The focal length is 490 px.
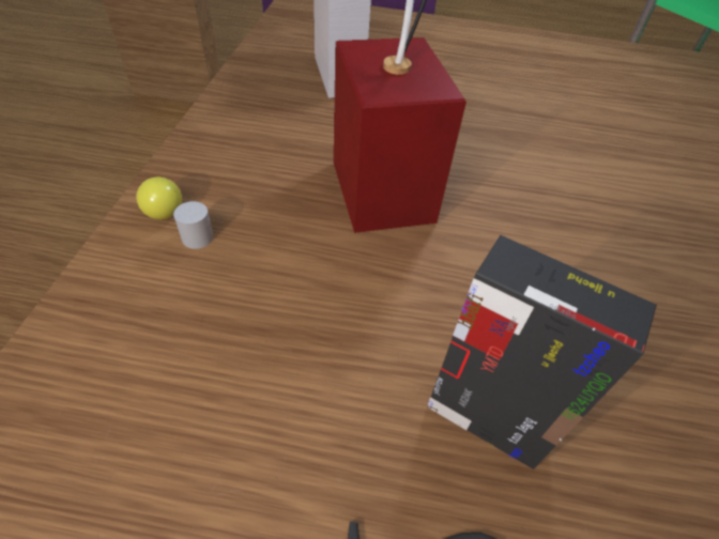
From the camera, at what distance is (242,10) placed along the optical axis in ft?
7.979

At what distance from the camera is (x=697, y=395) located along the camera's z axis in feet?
1.343

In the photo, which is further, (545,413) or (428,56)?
(428,56)

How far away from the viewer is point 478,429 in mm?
367

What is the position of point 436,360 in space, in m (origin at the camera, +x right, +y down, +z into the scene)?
(0.066, 0.079, 0.418)

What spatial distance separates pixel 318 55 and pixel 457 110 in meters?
0.379

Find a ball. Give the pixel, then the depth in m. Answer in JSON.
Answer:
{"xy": [158, 198], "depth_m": 0.480}

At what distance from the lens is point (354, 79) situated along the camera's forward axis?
0.427 meters

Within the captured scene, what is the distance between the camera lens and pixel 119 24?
167.3 centimetres

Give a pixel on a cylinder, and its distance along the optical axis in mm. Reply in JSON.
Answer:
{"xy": [194, 225], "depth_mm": 464}

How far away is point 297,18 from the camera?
2.783 feet

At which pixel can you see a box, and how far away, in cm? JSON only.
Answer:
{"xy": [536, 350], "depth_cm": 27.6}

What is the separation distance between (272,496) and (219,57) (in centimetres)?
213.7

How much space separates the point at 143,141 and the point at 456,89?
5.039 feet

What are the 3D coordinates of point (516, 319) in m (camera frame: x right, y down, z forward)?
(0.087, 0.028, 0.269)

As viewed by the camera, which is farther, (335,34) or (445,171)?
(335,34)

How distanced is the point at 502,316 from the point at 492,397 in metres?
0.083

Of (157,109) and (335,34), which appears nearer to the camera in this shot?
(335,34)

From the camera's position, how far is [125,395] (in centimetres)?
38.3

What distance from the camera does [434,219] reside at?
0.522 metres
